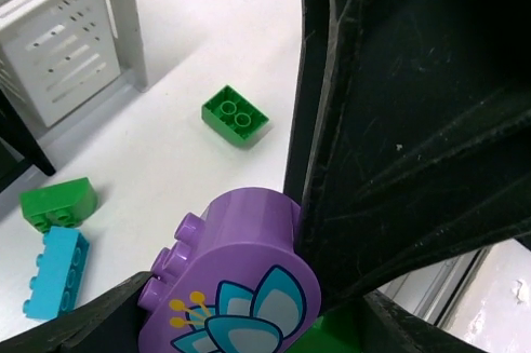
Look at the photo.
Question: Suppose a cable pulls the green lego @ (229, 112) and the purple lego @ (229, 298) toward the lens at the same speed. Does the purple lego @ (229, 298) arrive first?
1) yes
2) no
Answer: 1

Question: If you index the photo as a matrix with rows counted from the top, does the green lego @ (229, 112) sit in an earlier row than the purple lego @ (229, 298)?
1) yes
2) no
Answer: 1

